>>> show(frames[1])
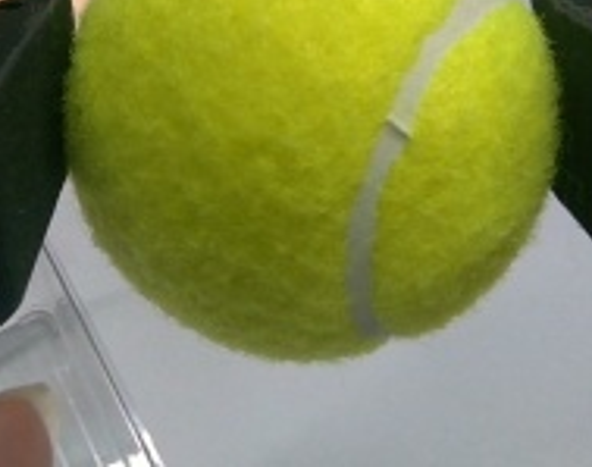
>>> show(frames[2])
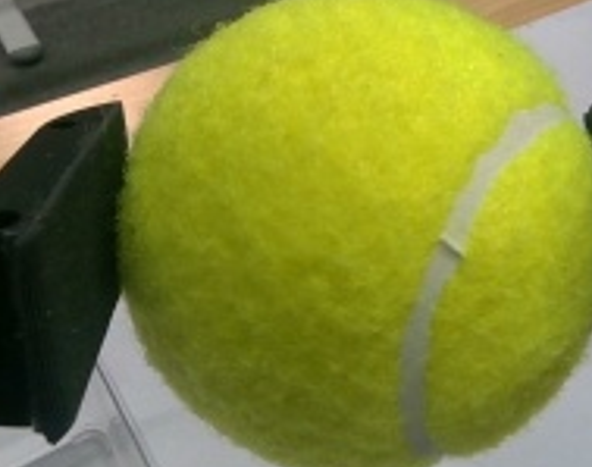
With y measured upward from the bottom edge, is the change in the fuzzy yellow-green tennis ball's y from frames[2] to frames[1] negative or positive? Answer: positive
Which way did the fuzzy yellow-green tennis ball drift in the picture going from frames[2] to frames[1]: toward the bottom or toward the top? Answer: toward the top
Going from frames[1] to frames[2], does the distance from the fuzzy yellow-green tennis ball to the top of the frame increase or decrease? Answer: increase
